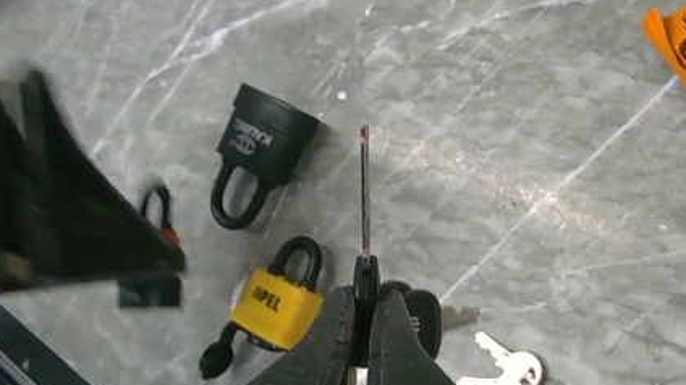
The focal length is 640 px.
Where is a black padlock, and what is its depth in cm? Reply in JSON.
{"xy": [266, 139], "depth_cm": 38.3}
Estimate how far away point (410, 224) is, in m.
0.360
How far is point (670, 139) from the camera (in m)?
0.306
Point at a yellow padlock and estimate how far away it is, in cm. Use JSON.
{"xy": [275, 309], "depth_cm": 35.7}
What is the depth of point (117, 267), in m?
0.308
